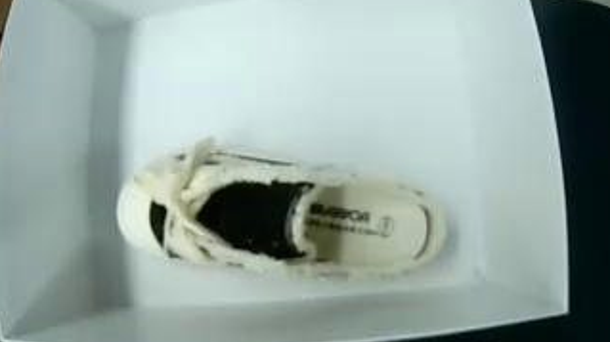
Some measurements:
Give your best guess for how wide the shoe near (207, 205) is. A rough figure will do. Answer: 7cm.
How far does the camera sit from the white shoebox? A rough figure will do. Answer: 34cm.
